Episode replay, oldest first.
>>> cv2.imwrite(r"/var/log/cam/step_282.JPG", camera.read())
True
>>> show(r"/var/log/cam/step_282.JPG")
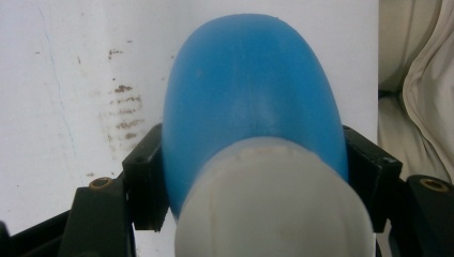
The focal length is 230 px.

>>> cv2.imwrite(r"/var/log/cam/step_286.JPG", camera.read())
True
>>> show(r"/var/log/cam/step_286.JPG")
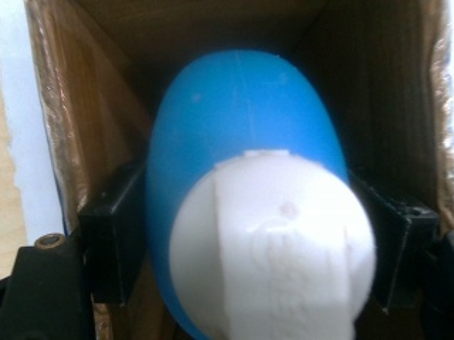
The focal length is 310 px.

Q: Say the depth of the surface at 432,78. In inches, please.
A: I'd say 3.1 in.
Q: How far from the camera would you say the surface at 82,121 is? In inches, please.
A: Somewhere near 3.4 in.
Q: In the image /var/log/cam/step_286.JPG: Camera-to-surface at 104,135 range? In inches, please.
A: The camera is 3.5 in from the surface at 104,135.
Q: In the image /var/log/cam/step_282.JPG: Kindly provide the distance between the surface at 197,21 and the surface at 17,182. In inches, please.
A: It's about 9.7 in.
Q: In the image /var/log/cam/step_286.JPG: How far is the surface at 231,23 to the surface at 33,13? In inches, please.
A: Best guess: 2.8 in.
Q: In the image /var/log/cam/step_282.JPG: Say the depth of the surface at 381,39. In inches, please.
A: Maybe 12.4 in.
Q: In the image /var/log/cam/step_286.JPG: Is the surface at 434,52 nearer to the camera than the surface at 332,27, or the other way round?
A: The surface at 434,52, by the look of it.
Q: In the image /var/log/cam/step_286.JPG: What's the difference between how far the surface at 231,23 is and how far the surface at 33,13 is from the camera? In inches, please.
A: Looks like 1.9 in.
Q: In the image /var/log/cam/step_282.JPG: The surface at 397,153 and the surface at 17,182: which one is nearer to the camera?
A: The surface at 17,182, it seems.
